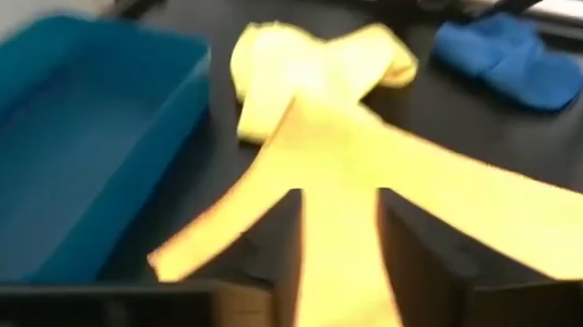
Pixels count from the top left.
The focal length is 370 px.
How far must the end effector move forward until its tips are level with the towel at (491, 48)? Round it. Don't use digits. Fifteen inches
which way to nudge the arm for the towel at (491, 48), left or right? Right
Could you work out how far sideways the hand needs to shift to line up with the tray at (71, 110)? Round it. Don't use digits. Ten inches left
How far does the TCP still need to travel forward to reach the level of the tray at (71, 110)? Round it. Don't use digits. Ten inches
